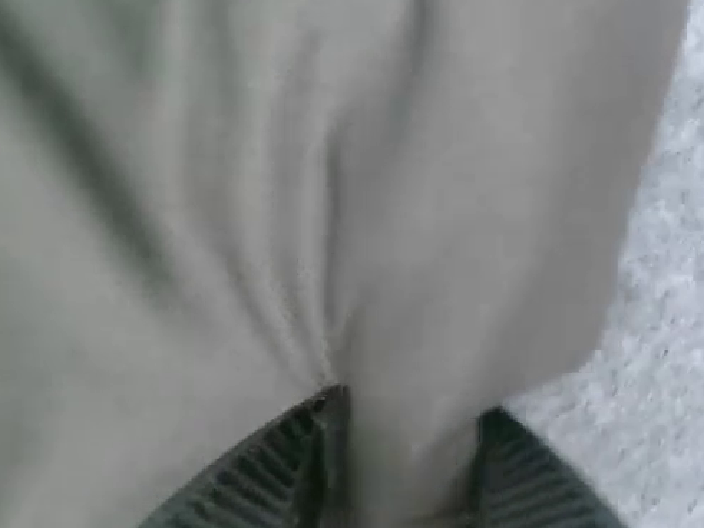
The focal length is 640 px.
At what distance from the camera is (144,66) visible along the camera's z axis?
0.134 m

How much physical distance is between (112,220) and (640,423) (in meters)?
0.142

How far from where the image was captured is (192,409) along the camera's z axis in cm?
14.2

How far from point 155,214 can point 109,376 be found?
3.6 cm

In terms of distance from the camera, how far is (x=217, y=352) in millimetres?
142

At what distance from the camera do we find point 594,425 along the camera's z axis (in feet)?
0.561

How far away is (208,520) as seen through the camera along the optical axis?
9.1 centimetres

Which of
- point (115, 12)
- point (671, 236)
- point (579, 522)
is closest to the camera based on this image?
point (579, 522)

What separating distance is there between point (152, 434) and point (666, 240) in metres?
0.135

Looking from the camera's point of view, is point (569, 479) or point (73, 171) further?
point (73, 171)

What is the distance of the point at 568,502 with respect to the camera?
94 millimetres

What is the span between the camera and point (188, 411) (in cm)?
14.2

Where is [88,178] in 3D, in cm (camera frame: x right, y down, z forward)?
(-5.3, -1.7, 13.6)

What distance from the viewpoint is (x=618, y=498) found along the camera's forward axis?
173 mm

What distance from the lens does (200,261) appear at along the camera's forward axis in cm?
14.0

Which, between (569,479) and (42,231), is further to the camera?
(42,231)

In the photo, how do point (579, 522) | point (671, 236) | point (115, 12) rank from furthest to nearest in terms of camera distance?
point (671, 236)
point (115, 12)
point (579, 522)

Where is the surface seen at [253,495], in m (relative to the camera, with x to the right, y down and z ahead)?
(-0.015, 0.035, 0.097)

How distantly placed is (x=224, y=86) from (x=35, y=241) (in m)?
0.049

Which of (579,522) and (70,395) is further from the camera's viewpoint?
(70,395)

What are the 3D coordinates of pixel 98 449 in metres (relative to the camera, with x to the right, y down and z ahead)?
(-0.054, 0.040, 0.142)

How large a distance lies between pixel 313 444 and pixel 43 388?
64 millimetres

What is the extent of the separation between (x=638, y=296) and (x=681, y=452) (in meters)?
0.046
